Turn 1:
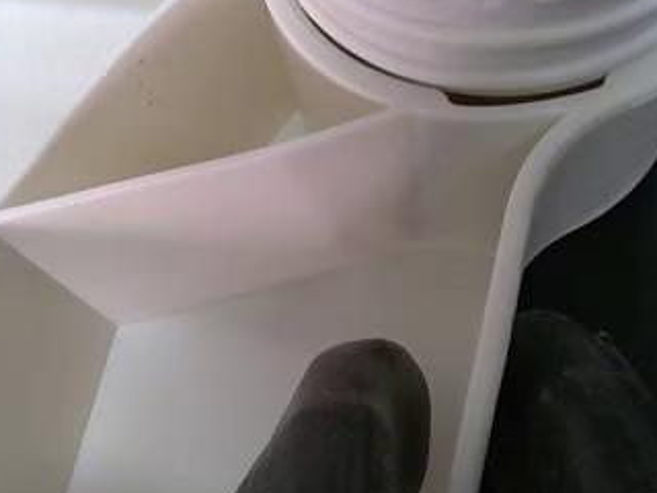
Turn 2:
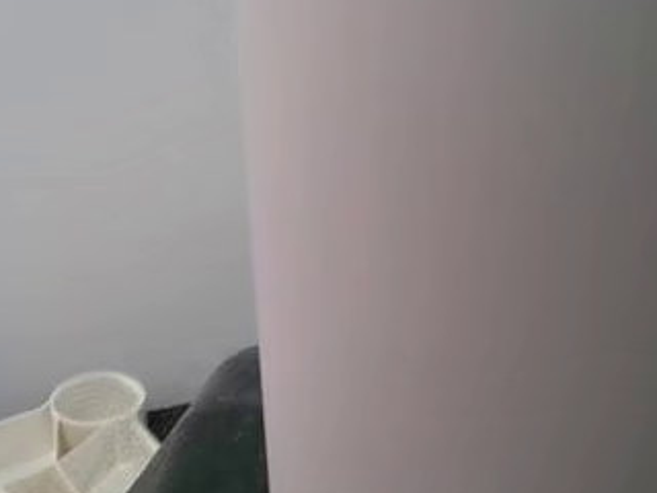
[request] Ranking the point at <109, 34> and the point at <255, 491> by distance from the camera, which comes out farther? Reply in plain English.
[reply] Probably the point at <109, 34>.
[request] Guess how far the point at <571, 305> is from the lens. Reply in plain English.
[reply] It's about 1.9 inches away.
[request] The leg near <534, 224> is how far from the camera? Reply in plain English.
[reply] Roughly 1.8 inches.
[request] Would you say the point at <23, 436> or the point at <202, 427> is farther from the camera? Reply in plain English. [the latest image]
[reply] Probably the point at <23, 436>.
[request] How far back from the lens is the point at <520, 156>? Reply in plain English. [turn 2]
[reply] 1.8 inches.
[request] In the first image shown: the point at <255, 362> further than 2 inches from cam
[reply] Yes
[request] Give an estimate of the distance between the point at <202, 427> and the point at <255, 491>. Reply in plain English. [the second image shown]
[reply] Roughly 0.4 inches.
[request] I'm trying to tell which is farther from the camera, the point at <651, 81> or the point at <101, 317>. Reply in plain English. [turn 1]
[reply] The point at <101, 317>, it's more distant.
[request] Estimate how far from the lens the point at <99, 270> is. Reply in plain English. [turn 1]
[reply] 4.5 inches from the camera.
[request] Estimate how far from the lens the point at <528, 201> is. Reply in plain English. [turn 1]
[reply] 3.3 inches from the camera.
